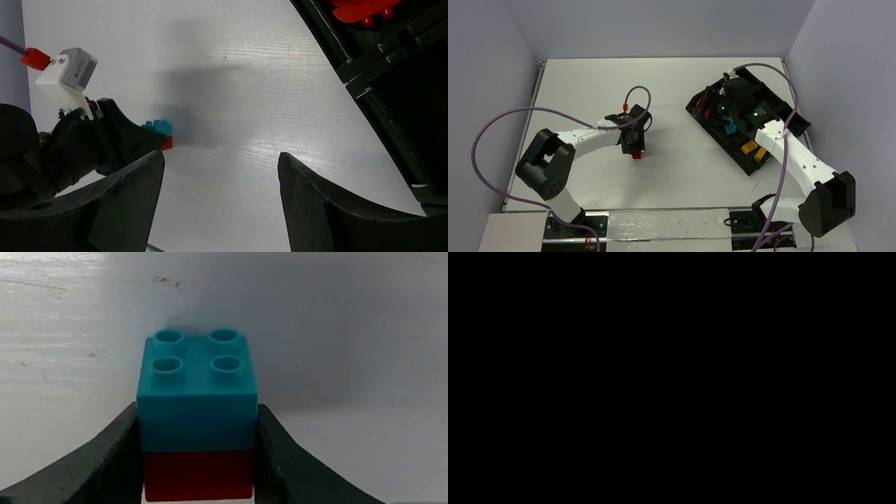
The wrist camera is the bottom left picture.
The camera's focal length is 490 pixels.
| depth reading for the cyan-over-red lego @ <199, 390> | 124 mm |
